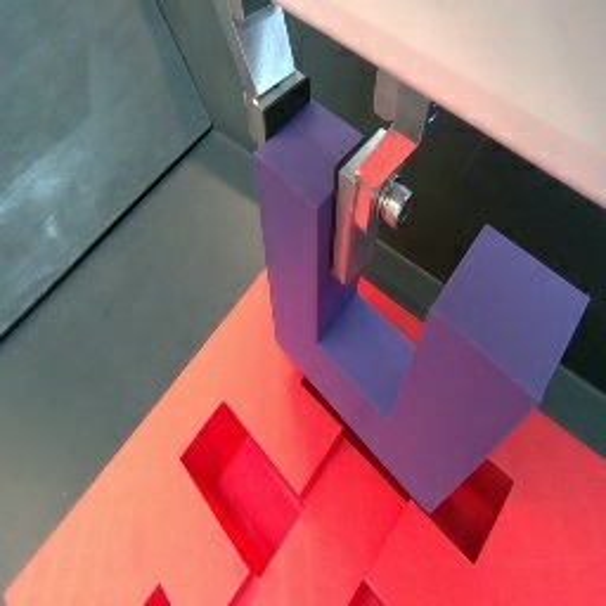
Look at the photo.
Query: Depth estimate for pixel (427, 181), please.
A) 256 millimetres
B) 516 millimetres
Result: A
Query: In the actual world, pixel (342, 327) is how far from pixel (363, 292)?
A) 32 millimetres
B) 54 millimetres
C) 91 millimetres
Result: B
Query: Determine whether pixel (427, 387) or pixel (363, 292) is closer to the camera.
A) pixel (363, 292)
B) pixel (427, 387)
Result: B
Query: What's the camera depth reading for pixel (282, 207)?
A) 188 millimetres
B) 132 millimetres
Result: B
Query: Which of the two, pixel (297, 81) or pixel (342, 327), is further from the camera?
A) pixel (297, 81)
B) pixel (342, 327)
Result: B
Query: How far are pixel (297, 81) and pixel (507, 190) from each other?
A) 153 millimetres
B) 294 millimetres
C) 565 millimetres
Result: A
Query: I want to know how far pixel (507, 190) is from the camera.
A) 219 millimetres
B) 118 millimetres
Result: A
